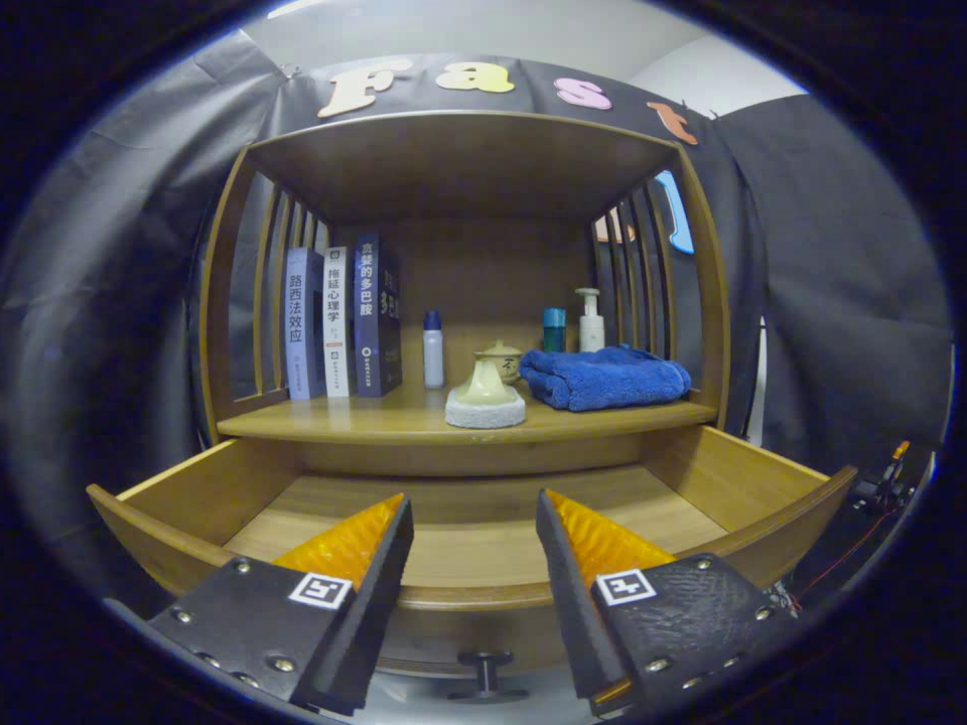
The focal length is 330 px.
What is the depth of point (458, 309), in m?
0.612
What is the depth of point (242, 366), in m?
0.563
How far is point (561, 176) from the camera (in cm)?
40.4
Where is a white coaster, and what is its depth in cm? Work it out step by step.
Location: (486, 417)
Endpoints: (446, 410), (525, 406)
Size in pixels = √((525 − 446)² + (410 − 406)²) = 79 px
Actual size ≈ 7.1 cm
Depth = focal length × actual size / size in pixels = 330 × 7.1 / 79 = 29.7 cm
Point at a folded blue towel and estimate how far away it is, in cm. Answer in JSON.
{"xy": [604, 378], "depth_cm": 32.6}
